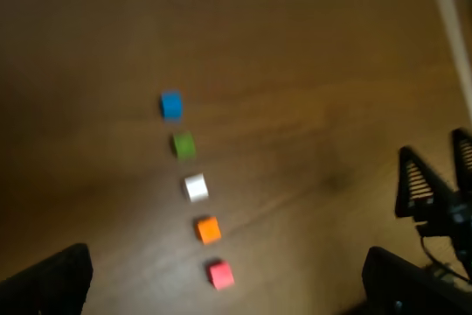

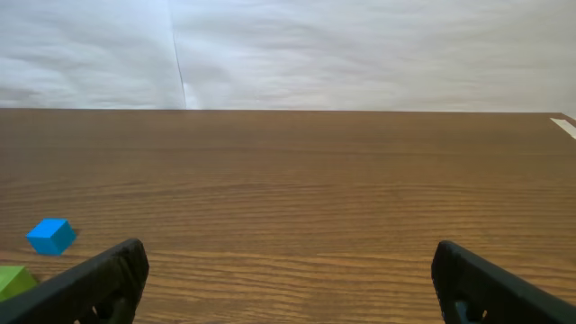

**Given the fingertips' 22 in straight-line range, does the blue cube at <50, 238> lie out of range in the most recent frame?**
No.

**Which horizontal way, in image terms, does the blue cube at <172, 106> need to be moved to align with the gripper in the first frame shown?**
Right.

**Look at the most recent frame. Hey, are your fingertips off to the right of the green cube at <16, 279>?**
Yes.

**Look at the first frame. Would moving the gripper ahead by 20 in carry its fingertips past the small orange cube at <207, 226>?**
Yes.

